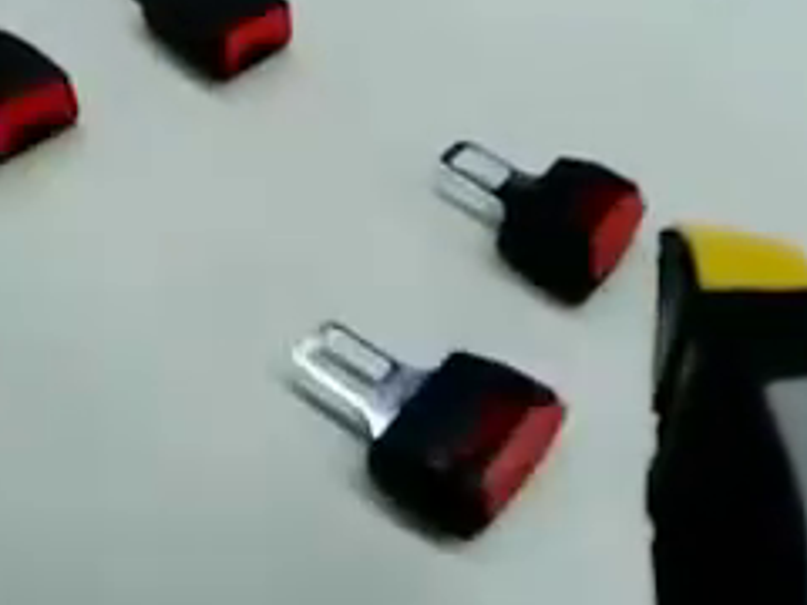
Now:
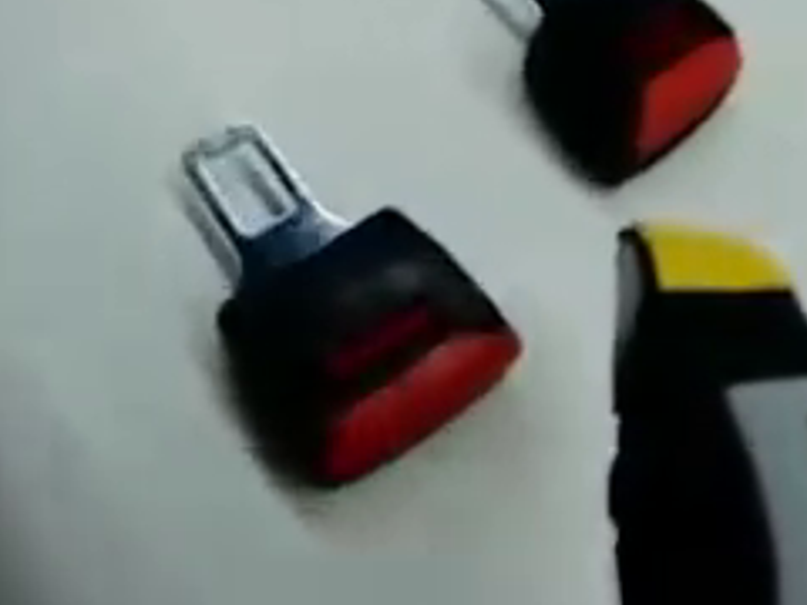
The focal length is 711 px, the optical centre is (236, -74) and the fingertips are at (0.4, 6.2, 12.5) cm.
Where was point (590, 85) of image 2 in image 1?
[550, 244]
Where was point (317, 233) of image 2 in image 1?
[415, 377]
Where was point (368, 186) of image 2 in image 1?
[428, 342]
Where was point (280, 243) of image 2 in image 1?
[392, 389]
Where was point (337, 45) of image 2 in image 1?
[358, 254]
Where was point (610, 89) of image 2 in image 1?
[566, 242]
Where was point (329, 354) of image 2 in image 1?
[445, 458]
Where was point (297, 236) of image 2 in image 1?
[401, 383]
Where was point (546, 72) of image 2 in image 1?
[514, 243]
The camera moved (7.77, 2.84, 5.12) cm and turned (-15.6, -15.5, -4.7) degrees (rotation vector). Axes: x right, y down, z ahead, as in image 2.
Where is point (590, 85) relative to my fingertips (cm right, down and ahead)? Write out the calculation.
Same point in image 1: (550, 244)
Lens distortion: too large to triangulate
Depth ≈ 15.4 cm
Right of the camera ≈ 8.6 cm
Down from the camera ≈ 3.9 cm
From the fingertips = (right, down, depth) − fingertips = (8.6, 3.9, 15.4) − (0.4, 6.2, 12.5) = (8.2, -2.3, 2.9) cm
Is that point where the fingertips would close? no
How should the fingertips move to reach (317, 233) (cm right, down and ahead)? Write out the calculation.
Same point in image 1: (415, 377)
Lens distortion: too large to triangulate
Depth ≈ 14.7 cm
Right of the camera ≈ 1.8 cm
Down from the camera ≈ 6.8 cm
From the fingertips = (right, down, depth) − fingertips = (1.8, 6.8, 14.7) − (0.4, 6.2, 12.5) = (1.4, 0.6, 2.2) cm
Is that point where the fingertips would close? no
